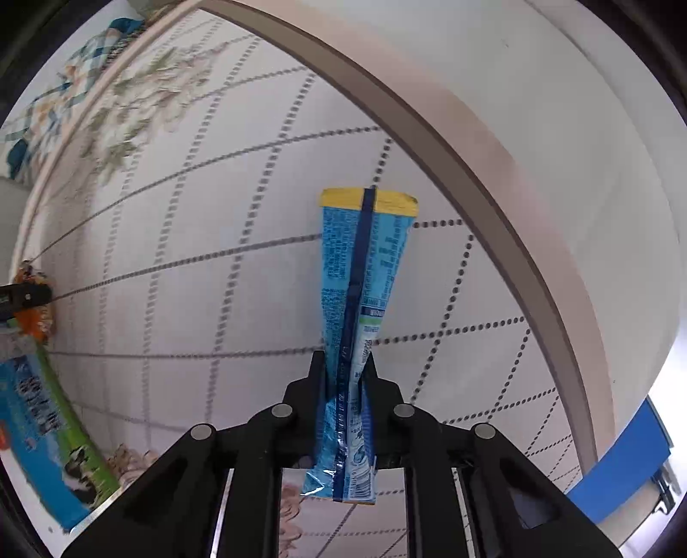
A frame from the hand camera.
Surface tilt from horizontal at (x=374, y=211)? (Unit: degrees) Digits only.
6
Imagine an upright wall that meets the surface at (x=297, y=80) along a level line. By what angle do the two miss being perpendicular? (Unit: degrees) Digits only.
0
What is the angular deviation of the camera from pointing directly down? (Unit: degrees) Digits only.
3
